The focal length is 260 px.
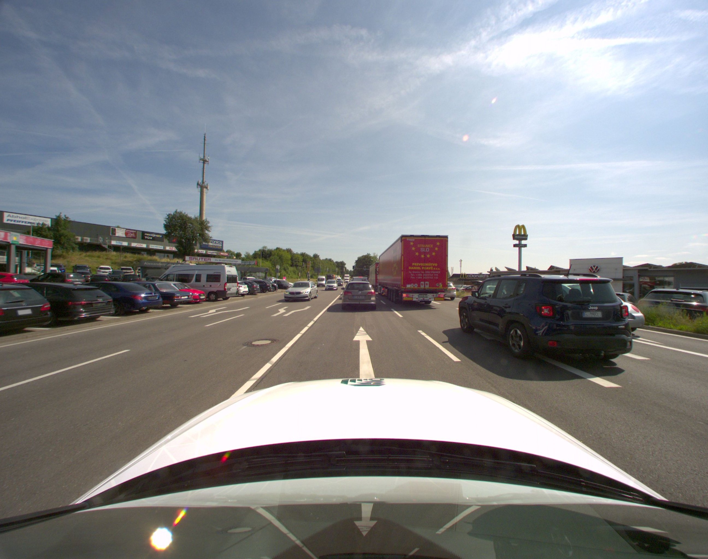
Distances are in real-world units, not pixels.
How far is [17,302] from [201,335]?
536 cm

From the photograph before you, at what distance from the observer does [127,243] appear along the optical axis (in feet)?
224

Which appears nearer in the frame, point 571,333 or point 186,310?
point 571,333

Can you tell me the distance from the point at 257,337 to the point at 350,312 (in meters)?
5.53

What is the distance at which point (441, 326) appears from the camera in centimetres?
857

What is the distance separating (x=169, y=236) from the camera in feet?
197

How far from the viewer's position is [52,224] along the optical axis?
57.5 m

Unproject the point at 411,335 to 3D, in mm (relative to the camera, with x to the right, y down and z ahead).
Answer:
(1421, 1547, 7175)

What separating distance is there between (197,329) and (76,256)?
7096 centimetres

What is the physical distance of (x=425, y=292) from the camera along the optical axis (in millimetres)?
16804

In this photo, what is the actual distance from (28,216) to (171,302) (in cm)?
7225

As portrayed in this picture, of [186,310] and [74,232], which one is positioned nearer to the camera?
[186,310]

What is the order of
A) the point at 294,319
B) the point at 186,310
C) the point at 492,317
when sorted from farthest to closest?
the point at 186,310
the point at 294,319
the point at 492,317

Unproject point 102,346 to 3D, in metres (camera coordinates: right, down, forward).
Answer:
(-6.14, 1.63, 6.34)

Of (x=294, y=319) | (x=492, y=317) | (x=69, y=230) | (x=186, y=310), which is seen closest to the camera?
(x=492, y=317)

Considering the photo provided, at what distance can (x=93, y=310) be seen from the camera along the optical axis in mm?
9558

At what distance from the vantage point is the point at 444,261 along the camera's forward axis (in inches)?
660

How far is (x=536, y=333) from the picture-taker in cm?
465

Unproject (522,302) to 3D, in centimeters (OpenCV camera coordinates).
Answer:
(311, 47, 504)

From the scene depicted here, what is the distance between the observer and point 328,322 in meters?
9.24

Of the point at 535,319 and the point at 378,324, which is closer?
the point at 535,319

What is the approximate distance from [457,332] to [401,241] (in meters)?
7.82

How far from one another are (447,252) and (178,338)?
12.6 m
